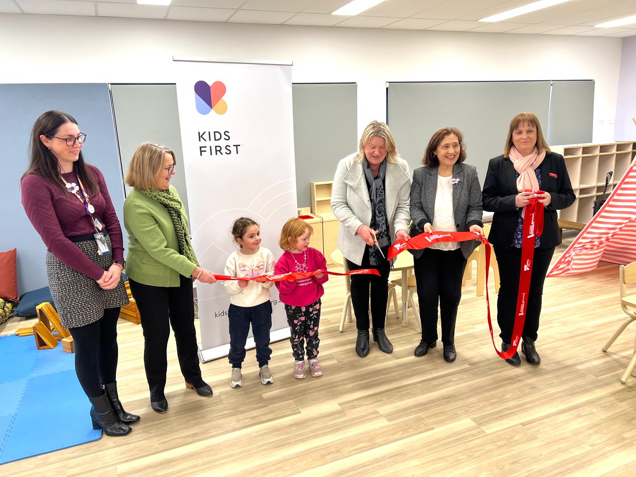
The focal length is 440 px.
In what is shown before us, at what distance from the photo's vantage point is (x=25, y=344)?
12.7 ft

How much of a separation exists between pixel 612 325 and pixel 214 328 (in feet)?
10.9

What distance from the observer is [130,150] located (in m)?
4.96

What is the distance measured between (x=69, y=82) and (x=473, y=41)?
5.33 metres

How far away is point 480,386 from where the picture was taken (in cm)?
292

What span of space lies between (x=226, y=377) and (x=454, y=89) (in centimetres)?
522

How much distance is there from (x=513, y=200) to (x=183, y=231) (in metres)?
2.04

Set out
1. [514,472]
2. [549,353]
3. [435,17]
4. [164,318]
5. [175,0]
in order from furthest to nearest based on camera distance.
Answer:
[435,17], [175,0], [549,353], [164,318], [514,472]

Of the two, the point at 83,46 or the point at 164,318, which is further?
the point at 83,46

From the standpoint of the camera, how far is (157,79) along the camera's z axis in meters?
4.91

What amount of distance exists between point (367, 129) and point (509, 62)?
496cm

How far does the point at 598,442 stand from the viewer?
92.9 inches

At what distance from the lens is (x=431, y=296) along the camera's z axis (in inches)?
122

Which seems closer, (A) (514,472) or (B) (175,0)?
(A) (514,472)

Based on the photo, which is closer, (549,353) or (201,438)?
(201,438)

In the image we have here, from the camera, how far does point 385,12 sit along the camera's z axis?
5.04 meters

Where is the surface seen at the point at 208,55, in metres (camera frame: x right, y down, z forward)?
(-1.26, -2.11, 5.10)

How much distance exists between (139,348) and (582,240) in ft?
13.3

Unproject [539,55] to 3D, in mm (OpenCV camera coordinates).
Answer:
(3459, -2863, 6906)

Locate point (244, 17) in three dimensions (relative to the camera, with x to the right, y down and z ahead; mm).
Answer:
(-816, -2436, 4875)

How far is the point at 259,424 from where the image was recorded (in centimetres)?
262

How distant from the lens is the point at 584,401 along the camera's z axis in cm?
272

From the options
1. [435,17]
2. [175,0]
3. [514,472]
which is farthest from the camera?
[435,17]
